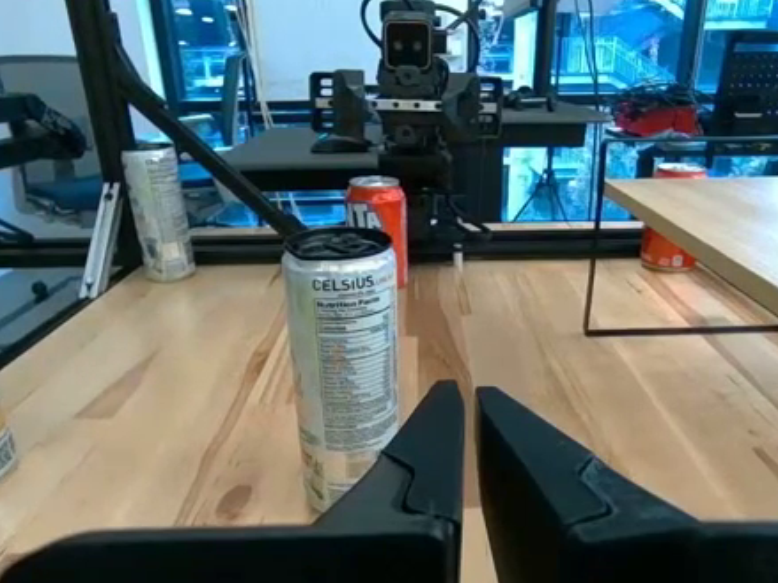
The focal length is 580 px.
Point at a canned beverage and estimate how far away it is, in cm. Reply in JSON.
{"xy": [337, 261], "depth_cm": 26.5}
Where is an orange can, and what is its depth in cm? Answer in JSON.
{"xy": [376, 199], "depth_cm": 59.2}
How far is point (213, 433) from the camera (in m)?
0.407
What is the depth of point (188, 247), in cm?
69.7
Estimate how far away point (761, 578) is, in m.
0.036
